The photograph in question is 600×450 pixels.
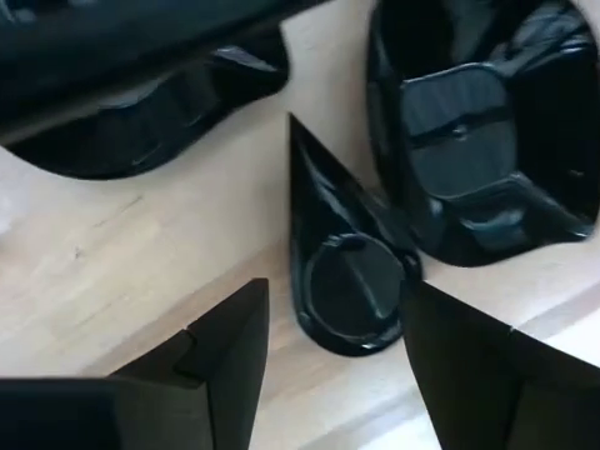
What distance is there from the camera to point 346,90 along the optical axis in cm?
13.9

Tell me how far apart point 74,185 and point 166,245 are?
1.37 inches

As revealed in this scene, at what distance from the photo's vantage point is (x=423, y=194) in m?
0.137

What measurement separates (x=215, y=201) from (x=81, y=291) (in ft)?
0.182

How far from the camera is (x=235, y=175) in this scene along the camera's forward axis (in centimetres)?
13.9

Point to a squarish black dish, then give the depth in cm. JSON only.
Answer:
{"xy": [485, 131], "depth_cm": 13.4}

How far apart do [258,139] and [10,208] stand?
0.271 ft

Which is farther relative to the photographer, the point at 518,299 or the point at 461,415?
the point at 518,299

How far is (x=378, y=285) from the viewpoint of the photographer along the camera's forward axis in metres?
0.146

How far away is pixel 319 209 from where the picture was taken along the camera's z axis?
13.7 cm

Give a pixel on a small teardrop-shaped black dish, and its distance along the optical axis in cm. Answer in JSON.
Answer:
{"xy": [338, 270], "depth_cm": 14.2}

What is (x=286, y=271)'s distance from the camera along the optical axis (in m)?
0.150

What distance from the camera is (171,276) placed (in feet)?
0.468

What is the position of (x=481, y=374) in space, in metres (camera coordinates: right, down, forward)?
(0.030, 0.025, 0.067)

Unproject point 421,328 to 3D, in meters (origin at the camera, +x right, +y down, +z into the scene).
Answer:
(0.027, 0.023, 0.090)

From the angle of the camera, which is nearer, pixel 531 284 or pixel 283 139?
pixel 283 139

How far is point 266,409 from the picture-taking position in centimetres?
16.1

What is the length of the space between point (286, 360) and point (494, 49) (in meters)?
0.130
